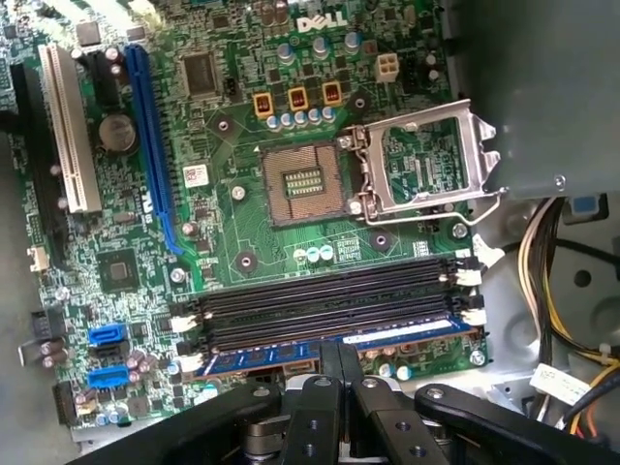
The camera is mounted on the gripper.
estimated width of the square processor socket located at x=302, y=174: 1.6 inches.
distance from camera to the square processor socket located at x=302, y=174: 8.2 inches.
